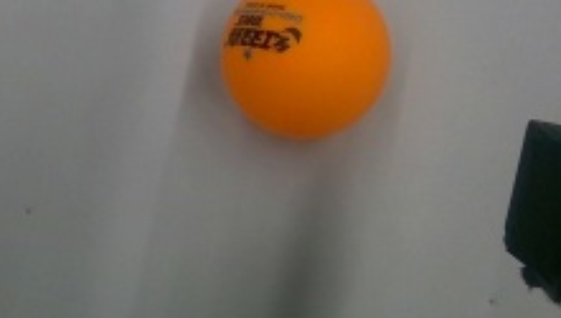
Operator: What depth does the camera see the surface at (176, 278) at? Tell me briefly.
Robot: 15.5 centimetres or so.
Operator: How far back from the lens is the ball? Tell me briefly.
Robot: 11.9 centimetres, roughly.
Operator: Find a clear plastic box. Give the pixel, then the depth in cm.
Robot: I can't tell, because I don't see any clear plastic box.
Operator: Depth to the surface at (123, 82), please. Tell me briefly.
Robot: 15.6 centimetres.
